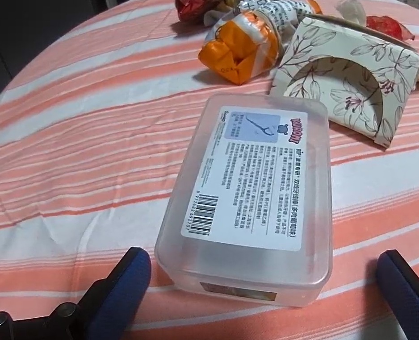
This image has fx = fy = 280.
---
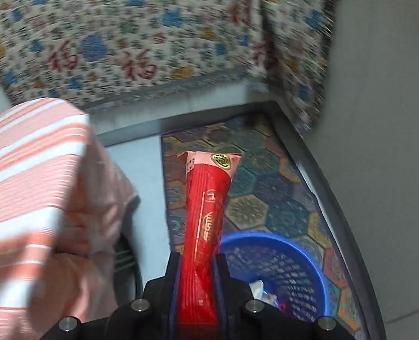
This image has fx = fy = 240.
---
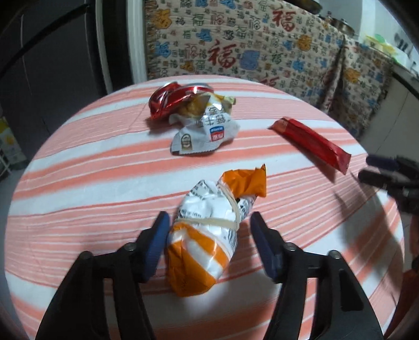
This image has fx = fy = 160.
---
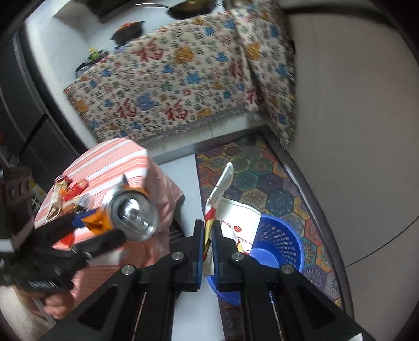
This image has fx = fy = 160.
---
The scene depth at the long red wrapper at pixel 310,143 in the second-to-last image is 17.6cm.
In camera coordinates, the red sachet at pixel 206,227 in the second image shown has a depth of 11.9cm.
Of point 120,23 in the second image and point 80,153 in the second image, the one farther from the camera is point 120,23 in the second image.
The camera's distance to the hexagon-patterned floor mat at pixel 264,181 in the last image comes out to 77.0cm.
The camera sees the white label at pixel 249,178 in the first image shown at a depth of 9.6cm.
